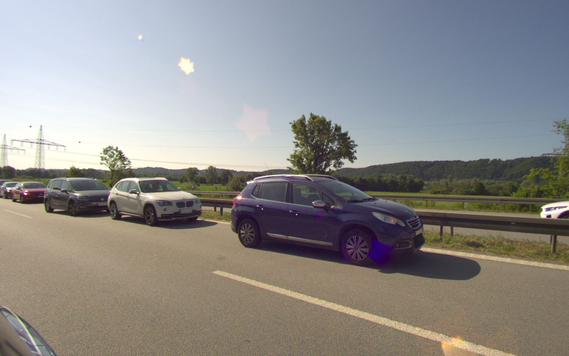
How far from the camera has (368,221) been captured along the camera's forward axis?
5.24 metres

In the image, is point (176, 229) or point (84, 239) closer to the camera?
point (84, 239)

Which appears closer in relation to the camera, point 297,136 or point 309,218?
point 309,218

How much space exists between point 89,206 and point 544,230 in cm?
1487

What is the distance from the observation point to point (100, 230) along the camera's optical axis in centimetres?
963

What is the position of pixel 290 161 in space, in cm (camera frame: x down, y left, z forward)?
(-156, -59, 3023)

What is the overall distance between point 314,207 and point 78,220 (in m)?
10.7

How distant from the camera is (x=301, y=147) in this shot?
1275 inches

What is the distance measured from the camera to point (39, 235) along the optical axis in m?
8.63

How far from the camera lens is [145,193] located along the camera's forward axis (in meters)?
10.7

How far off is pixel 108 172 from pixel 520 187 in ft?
220

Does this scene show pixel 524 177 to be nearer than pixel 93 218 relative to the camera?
No

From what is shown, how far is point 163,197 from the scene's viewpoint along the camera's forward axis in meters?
10.2

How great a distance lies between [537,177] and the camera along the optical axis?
20.0 meters

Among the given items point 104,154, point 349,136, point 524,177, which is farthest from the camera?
point 104,154

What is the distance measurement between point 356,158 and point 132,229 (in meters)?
23.2

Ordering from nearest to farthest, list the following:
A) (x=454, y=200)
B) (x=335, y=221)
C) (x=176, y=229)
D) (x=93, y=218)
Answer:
1. (x=335, y=221)
2. (x=176, y=229)
3. (x=93, y=218)
4. (x=454, y=200)

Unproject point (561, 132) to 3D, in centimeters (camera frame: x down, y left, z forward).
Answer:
(-275, -1711, 1986)

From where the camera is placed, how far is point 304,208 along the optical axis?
5974mm

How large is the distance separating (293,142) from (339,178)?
2517 centimetres

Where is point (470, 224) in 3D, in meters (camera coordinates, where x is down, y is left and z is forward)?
(0.94, -3.89, 6.74)

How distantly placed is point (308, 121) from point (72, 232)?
26261 millimetres

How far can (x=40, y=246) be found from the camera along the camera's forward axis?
23.8 feet
